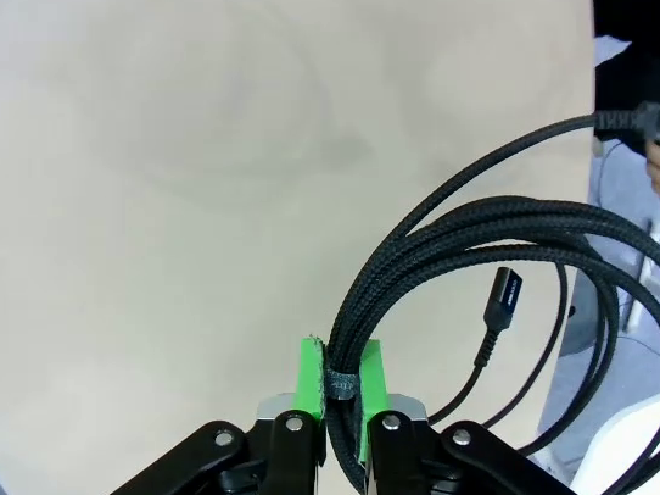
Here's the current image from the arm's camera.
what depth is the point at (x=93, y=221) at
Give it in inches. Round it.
About 11 inches

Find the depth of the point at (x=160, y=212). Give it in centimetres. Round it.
About 28 centimetres

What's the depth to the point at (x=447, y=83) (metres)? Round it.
About 0.28 metres

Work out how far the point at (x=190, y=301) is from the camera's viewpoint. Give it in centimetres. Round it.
About 30 centimetres

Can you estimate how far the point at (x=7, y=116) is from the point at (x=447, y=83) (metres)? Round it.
About 0.30 metres

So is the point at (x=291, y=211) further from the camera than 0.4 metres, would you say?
No

